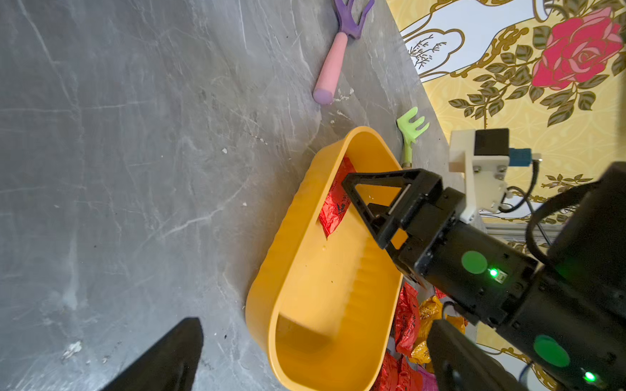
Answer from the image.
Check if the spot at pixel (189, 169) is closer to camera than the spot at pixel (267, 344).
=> Nope
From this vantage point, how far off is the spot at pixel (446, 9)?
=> Along the camera's viewing axis, the spot at pixel (446, 9) is 44.7 cm out.
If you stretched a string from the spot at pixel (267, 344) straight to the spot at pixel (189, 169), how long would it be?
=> In the real scene, the spot at pixel (267, 344) and the spot at pixel (189, 169) are separated by 14.3 cm, point to point.
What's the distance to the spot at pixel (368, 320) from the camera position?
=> Seen from the camera, the spot at pixel (368, 320) lies at a depth of 28.5 cm.
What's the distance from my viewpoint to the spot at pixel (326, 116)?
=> The spot at pixel (326, 116) is at a depth of 31.9 cm.
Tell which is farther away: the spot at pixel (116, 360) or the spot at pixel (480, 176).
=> Measured from the camera, the farther of the spot at pixel (116, 360) and the spot at pixel (480, 176) is the spot at pixel (480, 176).
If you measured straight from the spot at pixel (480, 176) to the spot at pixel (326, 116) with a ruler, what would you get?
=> Between the spot at pixel (480, 176) and the spot at pixel (326, 116), the distance is 18.6 cm.
